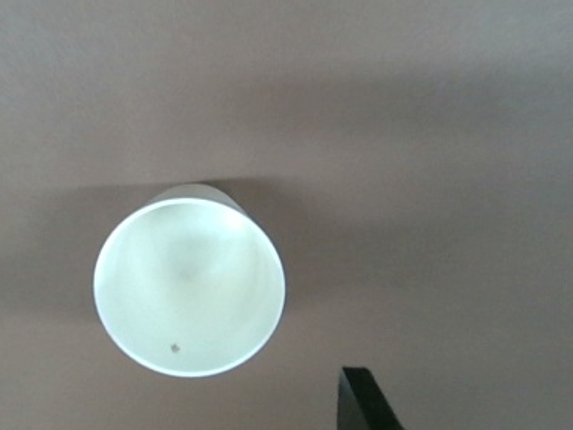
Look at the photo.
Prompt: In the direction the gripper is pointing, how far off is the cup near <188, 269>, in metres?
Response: 0.15 m

